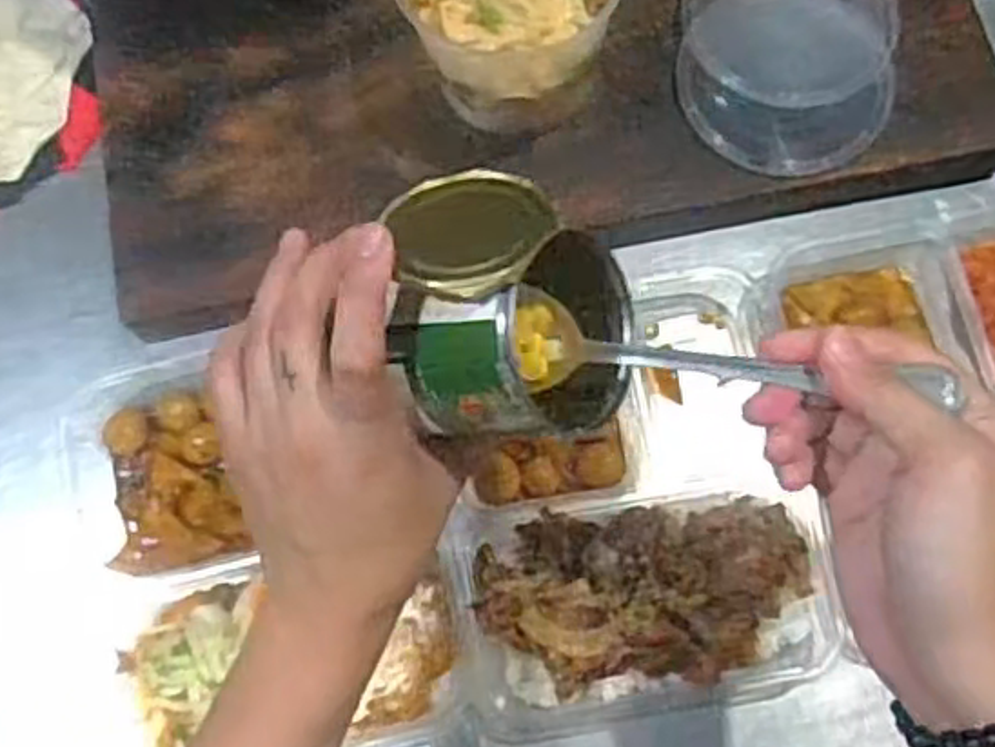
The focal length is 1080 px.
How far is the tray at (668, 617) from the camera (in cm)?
54.3
